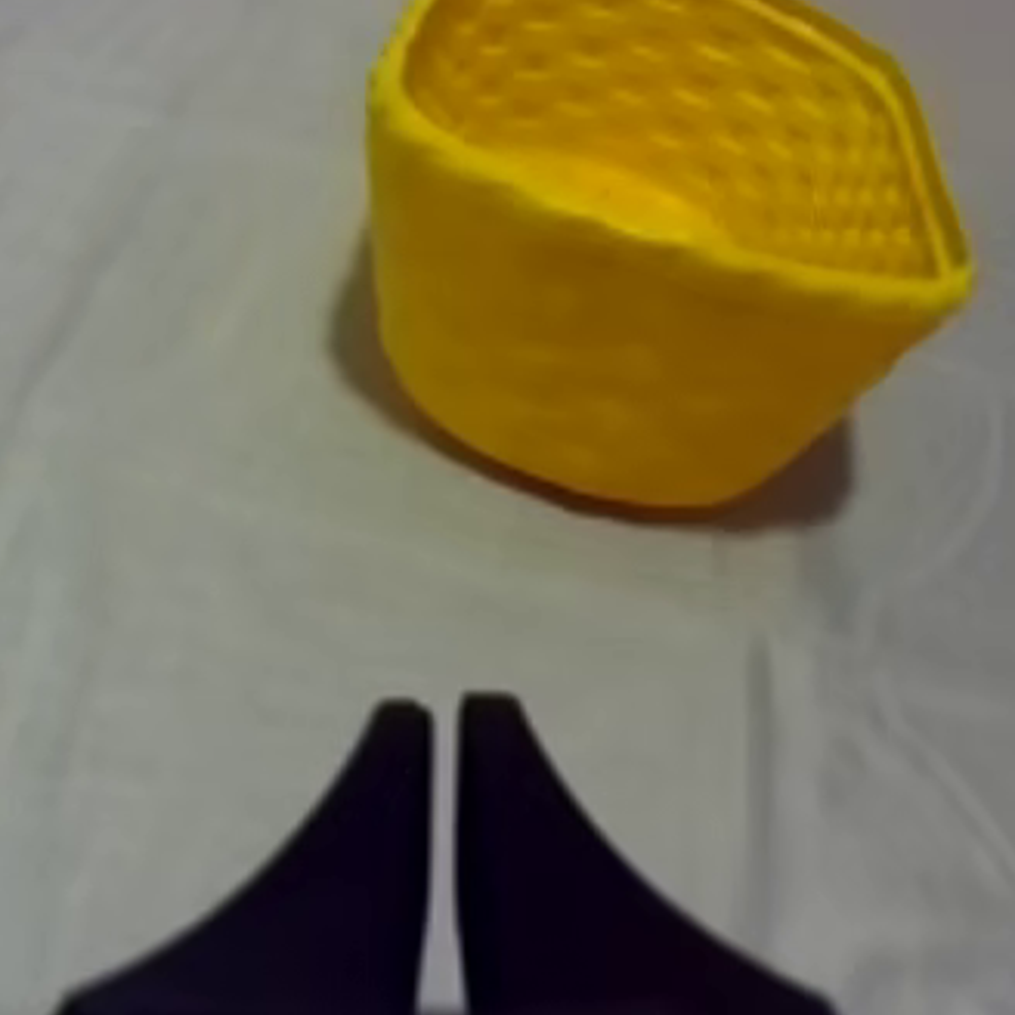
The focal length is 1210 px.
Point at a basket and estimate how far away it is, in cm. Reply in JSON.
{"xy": [669, 258], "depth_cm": 28.4}
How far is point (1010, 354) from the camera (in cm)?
49.9
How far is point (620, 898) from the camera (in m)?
0.088
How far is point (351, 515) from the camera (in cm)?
34.1
